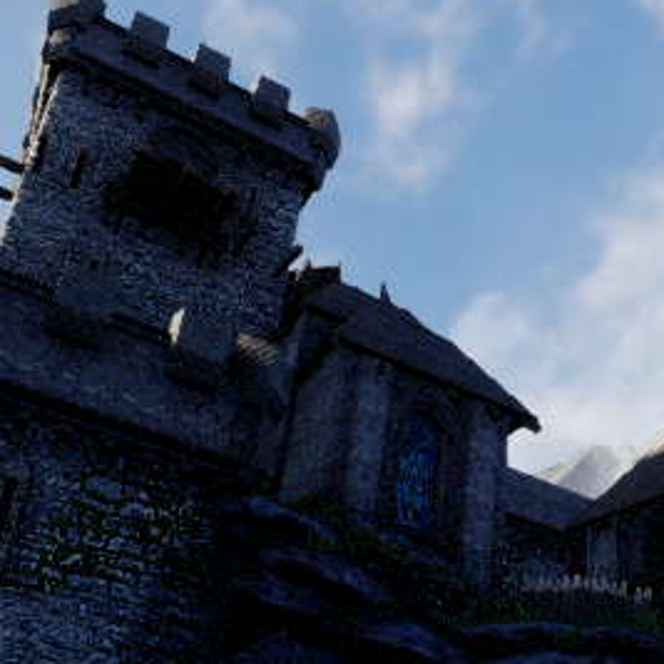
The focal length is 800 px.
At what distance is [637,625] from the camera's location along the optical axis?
18.6 meters

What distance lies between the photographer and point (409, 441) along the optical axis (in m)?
23.2

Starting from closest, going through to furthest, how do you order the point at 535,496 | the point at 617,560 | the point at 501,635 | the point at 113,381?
1. the point at 501,635
2. the point at 113,381
3. the point at 617,560
4. the point at 535,496

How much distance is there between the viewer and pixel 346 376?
22776 millimetres

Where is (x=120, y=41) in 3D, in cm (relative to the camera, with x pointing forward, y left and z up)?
(3191, 790, 1028)

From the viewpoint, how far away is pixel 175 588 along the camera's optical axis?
17478mm

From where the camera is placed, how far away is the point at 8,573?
16012mm

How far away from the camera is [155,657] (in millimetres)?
16370

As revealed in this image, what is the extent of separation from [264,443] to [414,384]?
5.73 metres

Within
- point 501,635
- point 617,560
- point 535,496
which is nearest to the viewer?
point 501,635

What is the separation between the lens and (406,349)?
24615mm

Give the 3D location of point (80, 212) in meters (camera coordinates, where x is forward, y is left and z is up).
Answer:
(28.05, 8.59, 3.80)

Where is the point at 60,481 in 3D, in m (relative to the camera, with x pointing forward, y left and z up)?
(17.56, 6.21, -3.45)

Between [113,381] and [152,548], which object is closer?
[152,548]

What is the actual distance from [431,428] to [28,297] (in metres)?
11.7

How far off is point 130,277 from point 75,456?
1079cm

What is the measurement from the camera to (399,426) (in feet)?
74.7

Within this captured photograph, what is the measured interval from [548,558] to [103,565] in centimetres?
2853

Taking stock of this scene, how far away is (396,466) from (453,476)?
6.63 ft

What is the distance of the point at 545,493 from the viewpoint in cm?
4095

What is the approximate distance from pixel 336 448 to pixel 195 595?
5.86 metres

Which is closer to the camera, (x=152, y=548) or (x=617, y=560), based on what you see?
(x=152, y=548)
